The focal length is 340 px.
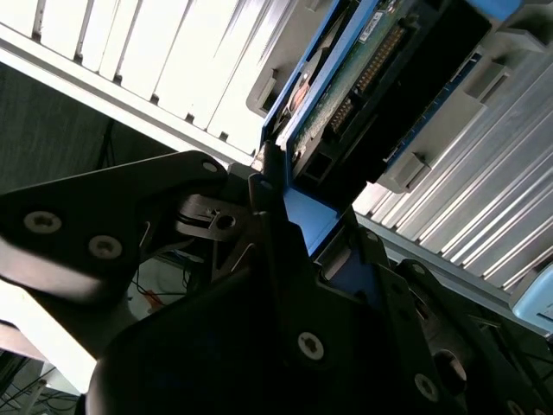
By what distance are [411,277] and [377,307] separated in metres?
0.036

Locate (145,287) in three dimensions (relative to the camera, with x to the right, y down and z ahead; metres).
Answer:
(-0.541, 0.343, 1.420)

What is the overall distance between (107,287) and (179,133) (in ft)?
1.078

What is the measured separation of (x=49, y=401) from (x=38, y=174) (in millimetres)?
1521

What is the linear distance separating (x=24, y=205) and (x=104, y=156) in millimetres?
1142

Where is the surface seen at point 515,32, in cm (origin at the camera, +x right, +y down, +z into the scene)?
(20.0, -14.4, 28.2)

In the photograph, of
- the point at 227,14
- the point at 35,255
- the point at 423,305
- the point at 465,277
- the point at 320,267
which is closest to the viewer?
the point at 35,255

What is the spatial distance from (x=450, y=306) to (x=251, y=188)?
73 millimetres

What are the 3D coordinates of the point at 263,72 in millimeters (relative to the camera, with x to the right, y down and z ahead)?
(-11, -127, 326)

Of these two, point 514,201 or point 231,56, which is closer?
point 231,56

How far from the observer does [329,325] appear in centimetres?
7.3

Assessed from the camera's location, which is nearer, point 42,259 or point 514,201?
point 42,259

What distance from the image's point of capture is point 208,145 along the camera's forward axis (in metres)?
0.376

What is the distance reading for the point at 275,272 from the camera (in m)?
0.077

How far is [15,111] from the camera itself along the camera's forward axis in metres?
1.126

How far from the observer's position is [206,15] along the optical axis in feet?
1.019

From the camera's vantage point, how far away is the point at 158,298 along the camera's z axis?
1.444 meters

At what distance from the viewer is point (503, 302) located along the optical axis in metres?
0.492

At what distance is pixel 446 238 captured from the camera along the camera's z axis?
0.435 meters

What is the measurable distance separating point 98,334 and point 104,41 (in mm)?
341

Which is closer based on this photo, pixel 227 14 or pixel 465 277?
pixel 227 14

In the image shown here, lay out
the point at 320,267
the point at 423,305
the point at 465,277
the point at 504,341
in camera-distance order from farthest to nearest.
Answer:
the point at 504,341, the point at 465,277, the point at 320,267, the point at 423,305

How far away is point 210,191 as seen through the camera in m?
0.105
